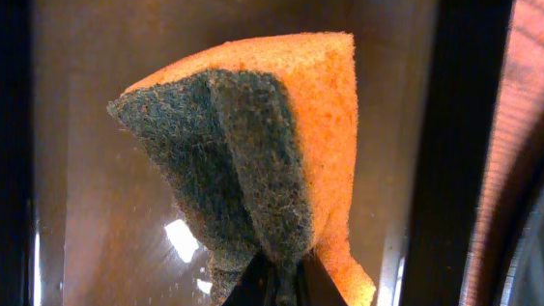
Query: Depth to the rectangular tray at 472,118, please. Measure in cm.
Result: Maybe 12.0 centimeters.
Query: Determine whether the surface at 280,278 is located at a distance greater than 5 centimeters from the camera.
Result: yes
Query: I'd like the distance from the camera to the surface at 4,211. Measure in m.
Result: About 0.128 meters.
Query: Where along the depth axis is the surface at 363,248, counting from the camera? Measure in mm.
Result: Approximately 157 millimeters.
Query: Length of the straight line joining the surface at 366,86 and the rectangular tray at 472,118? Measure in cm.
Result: Estimated: 4.7 centimeters.
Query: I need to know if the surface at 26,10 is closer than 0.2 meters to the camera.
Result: yes
